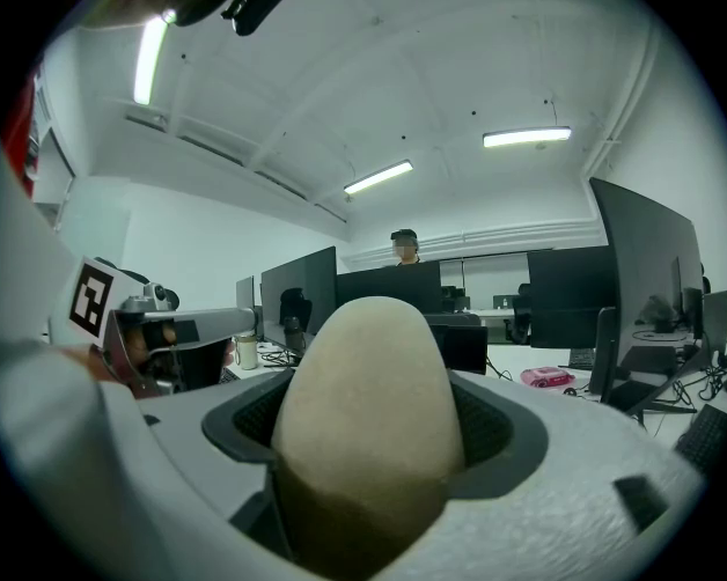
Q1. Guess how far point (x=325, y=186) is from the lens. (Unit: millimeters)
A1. Maybe 3257 millimeters.

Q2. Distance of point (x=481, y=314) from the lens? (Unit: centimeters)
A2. The camera is 245.2 centimeters from point (x=481, y=314).

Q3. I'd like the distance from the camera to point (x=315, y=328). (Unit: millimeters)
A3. It's roughly 537 millimeters from the lens.

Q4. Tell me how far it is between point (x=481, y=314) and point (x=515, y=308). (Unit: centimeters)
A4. 63.0 centimeters

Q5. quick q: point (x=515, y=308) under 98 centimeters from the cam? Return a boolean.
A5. False

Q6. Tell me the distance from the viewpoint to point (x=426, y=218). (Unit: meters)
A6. It's 3.291 meters away.

